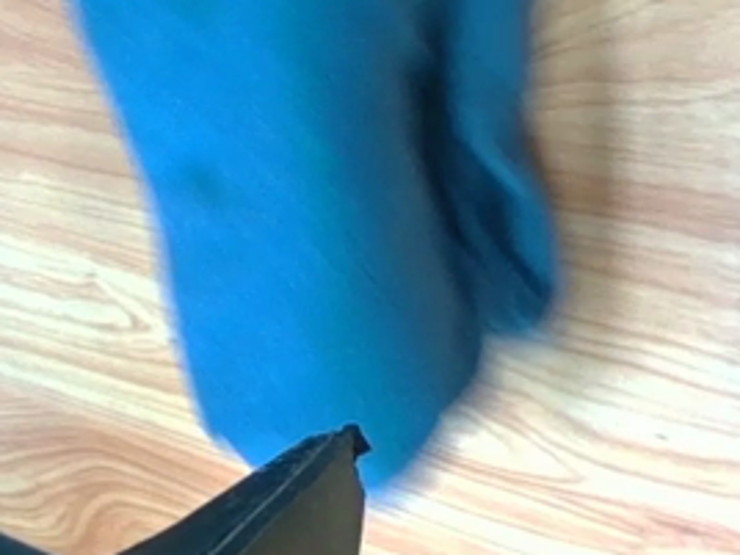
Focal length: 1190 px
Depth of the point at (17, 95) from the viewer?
around 32.2 cm
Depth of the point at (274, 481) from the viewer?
around 12.8 cm
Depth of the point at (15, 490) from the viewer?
around 37.3 cm
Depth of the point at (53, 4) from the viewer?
around 30.2 cm
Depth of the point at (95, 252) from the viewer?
around 31.6 cm
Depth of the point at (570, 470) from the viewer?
around 22.5 cm
